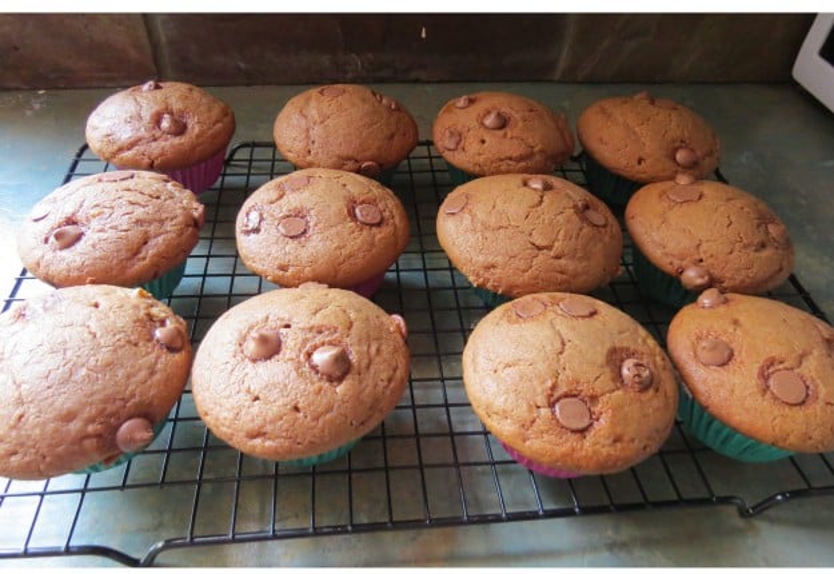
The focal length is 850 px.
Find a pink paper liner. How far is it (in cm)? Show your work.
Position in the image: (538, 466)
Opposite edges: (501, 445), (581, 475)
Span in the image = sqrt((581 - 501)^2 + (475 - 445)^2) = 85 px
Real span: about 2.9 cm
Depth = focal length * real span / span in the image = 850 * 2.9 / 85 = 29.0 cm
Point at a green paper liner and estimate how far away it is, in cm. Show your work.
Position in the image: (723, 434)
Opposite edges: (678, 409), (778, 459)
Span in the image = sqrt((778 - 678)^2 + (459 - 409)^2) = 112 px
Real span: about 4.0 cm
Depth = focal length * real span / span in the image = 850 * 4.0 / 112 = 30.4 cm
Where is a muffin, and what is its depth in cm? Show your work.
Position in the image: (300, 373)
Opposite edges: (194, 397), (407, 349)
Span in the image = sqrt((407 - 194)^2 + (397 - 349)^2) = 218 px
Real span: about 7.3 cm
Depth = focal length * real span / span in the image = 850 * 7.3 / 218 = 28.5 cm
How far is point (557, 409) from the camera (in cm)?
27.8
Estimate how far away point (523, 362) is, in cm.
28.7
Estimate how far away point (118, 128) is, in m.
0.374
